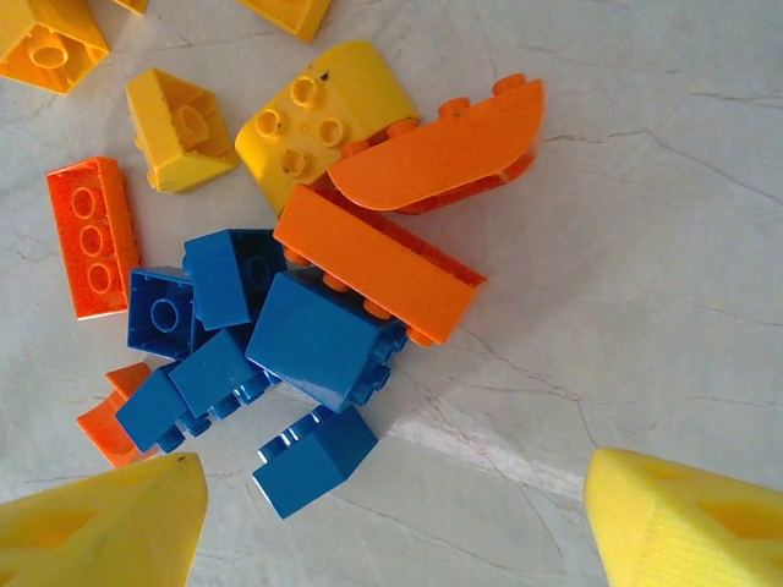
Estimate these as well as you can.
- the long blue lego at (233, 265) left-right offset from the gripper axis: 5.2 cm to the left
- the small blue lego at (322, 449) side relative to gripper (left/right): left
- wrist-cam vertical offset from the gripper's centerline to the long blue lego at (233, 265): 1.2 cm up
- measured depth of the small blue lego at (322, 449): 15.6 cm
- approach-axis distance from the fingertips to the long blue lego at (233, 265): 7.7 cm
